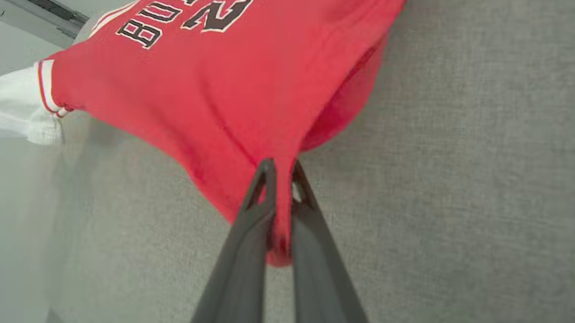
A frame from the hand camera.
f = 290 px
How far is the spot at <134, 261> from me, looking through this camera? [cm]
About 26.9 centimetres.
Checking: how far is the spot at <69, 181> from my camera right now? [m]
About 0.381 metres.
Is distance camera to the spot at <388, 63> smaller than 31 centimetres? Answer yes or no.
Yes.
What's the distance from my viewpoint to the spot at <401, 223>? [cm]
About 16.8 centimetres.
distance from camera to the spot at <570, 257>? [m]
About 0.134 metres.
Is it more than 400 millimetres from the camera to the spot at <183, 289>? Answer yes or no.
No.
